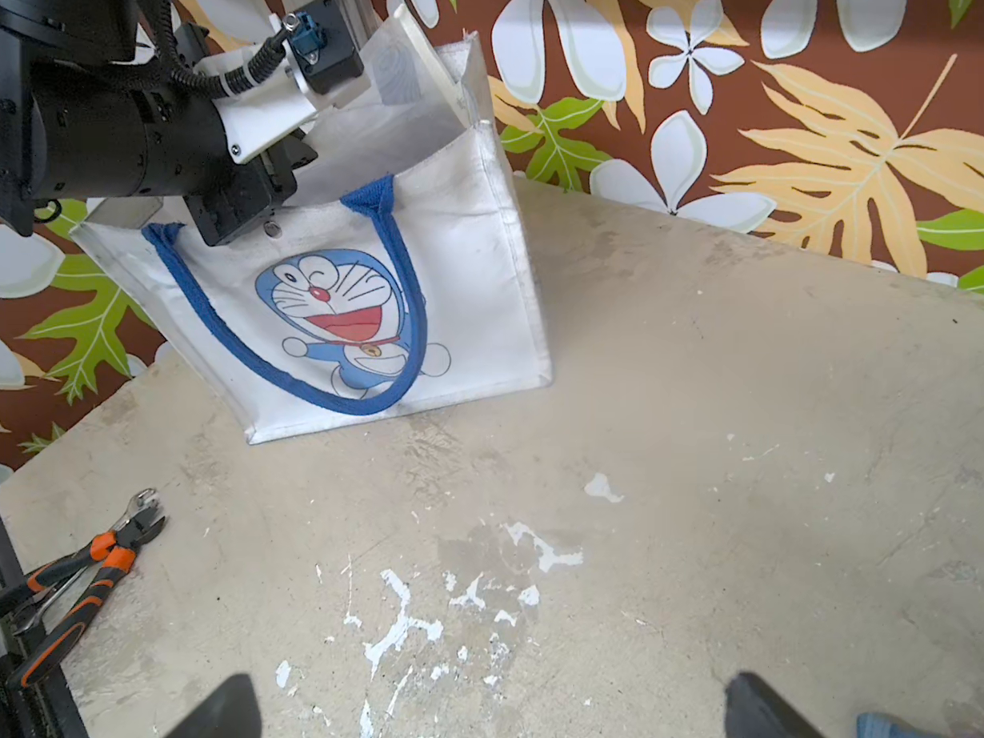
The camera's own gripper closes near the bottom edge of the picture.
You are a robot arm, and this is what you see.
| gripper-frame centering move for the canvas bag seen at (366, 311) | 10.3 cm to the left, 5.0 cm down |
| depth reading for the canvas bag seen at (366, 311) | 44.1 cm |
